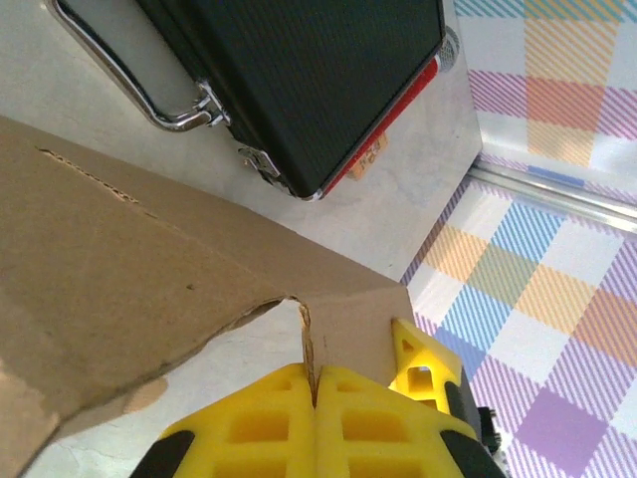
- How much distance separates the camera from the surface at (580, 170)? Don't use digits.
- sixty centimetres
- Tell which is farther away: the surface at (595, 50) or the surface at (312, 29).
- the surface at (595, 50)
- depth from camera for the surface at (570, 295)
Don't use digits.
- sixty-two centimetres
